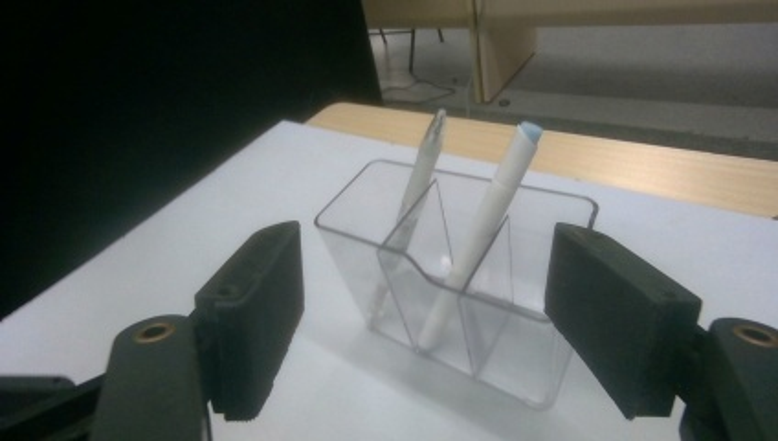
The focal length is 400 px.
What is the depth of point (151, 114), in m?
1.087
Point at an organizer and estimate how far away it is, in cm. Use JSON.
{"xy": [366, 245], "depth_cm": 19.3}
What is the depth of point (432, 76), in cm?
211.4
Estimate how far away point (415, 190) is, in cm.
22.0
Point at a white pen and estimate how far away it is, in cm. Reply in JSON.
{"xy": [511, 169], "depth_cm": 18.4}
